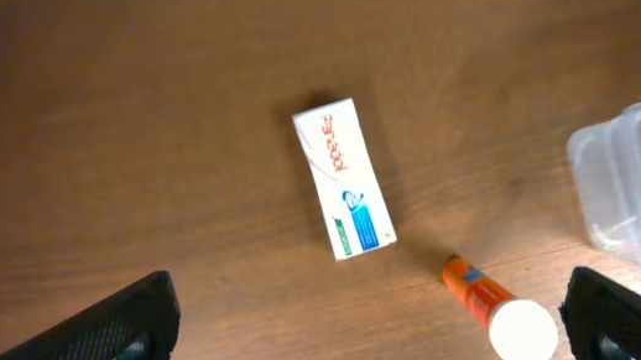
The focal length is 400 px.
How far in the gripper's pointing direction does the white-and-blue Panadol box at (x=361, y=230) lie beyond the fingertips (millimeters)? 185
To get the white cap at (x=524, y=329) straight ahead of the gripper, up or down in its camera view? down
What's the approach distance from the fingertips to the white cap at (x=524, y=329) (millimeters)? 78
Relative to the gripper, is the white-and-blue Panadol box at (x=361, y=230) on the left? Yep.
Relative to where the hand is now, is the white cap at (x=524, y=329) left or right? right
